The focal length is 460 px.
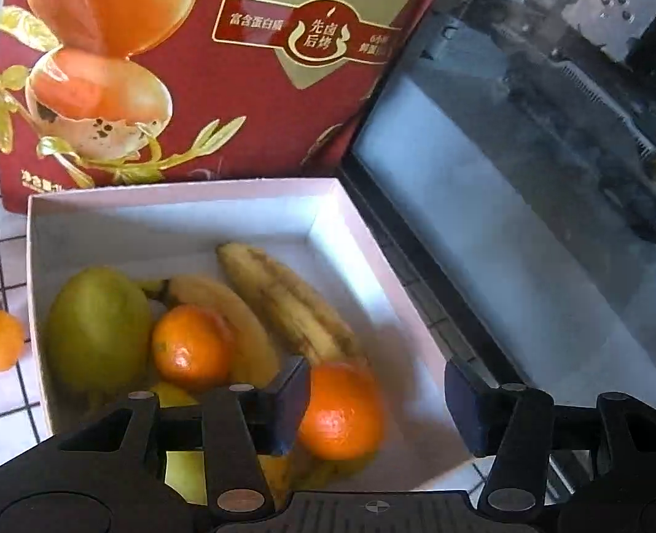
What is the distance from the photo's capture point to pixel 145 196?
0.785 ft

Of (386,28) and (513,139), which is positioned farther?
(513,139)

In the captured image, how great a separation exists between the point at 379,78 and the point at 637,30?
164 millimetres

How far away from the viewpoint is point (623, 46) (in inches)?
7.69

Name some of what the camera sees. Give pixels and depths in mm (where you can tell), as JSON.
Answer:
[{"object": "green mango", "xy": [95, 327], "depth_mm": 189}, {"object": "red snack bag", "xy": [227, 16], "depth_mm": 196}, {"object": "pale pink box", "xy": [178, 212], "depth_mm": 259}, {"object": "glass-sided computer case", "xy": [620, 157]}]

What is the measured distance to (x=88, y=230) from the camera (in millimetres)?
232

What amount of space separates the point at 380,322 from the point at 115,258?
0.551 ft

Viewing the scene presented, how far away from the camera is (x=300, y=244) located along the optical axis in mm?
332

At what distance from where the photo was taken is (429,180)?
12.86 inches

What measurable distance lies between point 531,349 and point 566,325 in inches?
1.27

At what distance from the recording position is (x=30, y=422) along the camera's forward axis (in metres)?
0.195

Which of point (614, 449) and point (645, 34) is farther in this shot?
point (645, 34)

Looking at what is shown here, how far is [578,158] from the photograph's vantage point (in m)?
0.292

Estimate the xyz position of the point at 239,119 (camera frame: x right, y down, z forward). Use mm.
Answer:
(-51, -83, 248)

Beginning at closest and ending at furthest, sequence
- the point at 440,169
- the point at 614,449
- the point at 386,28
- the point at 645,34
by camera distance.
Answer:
the point at 614,449 → the point at 645,34 → the point at 386,28 → the point at 440,169

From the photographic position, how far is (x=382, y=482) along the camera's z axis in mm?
238

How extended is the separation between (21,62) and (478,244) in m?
0.305

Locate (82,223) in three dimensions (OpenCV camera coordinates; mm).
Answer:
(-136, -22, 227)
